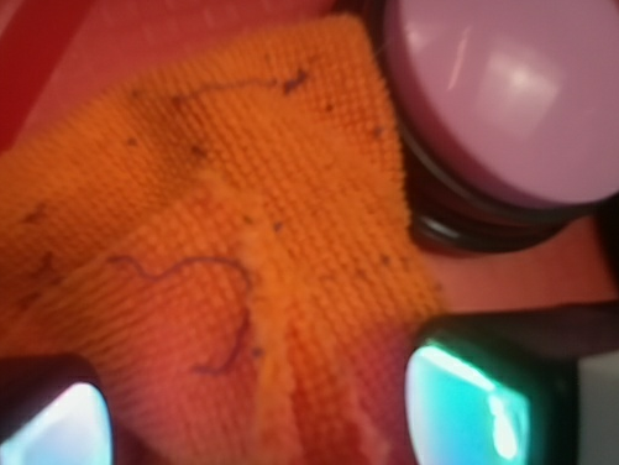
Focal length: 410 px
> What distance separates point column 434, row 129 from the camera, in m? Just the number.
0.081
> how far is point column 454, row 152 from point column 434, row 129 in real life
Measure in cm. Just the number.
0.6
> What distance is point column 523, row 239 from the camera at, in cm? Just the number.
10.0
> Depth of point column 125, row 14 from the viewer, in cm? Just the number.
10.2
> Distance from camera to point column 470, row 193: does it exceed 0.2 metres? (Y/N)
N
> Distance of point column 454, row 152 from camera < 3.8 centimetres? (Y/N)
N
